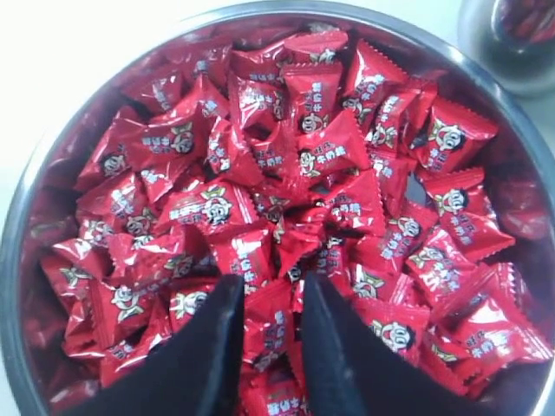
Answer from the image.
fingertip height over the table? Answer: 6.5 cm
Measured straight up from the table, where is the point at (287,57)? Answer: 1.6 cm
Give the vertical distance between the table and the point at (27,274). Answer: 2.0 cm
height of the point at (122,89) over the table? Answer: 2.3 cm
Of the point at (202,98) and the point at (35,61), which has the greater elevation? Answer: The point at (202,98)
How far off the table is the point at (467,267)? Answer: 0.0 cm
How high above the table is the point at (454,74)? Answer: 1.7 cm
